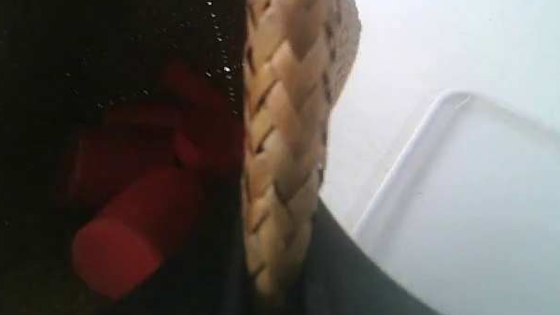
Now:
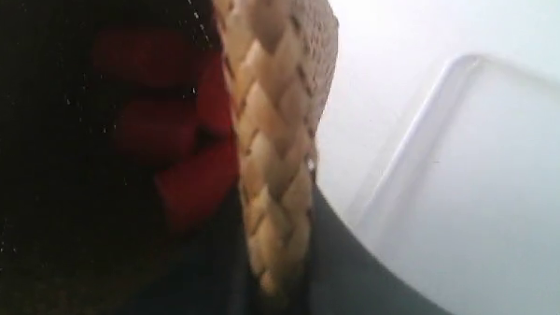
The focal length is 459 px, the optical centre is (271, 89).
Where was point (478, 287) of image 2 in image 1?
[475, 310]
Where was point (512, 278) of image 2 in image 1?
[509, 301]
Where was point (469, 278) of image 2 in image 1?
[467, 300]
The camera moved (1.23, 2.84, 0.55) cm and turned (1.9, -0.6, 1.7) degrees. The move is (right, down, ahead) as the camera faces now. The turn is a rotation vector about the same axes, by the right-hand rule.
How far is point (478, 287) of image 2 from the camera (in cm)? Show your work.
Match in image 1: (475, 310)
Lens distortion: small
Corrected for the turn = (475, 310) rotated by (-1.9, 0.6, -1.7) degrees = (491, 324)
Parallax in y = 324 - 287 = 37 px
Pixels from centre = 324 - 89 = 235 px
Depth = (focal length × move down - pixels from centre × move ahead) / parallax = (459 × 2.84 - 235 × 0.55) / 37 = (1303.56 - 129.25) / 37 = 1174.31 / 37 = 31.7 cm
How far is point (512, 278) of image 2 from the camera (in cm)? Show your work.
Match in image 1: (509, 301)
Lens distortion: small
Corrected for the turn = (509, 301) rotated by (-1.9, 0.6, -1.7) degrees = (526, 314)
Parallax in y = 314 - 278 = 36 px
Pixels from centre = 314 - 89 = 225 px
Depth = (focal length × move down - pixels from centre × move ahead) / parallax = (459 × 2.84 - 225 × 0.55) / 36 = (1303.56 - 123.75) / 36 = 1179.81 / 36 = 32.8 cm
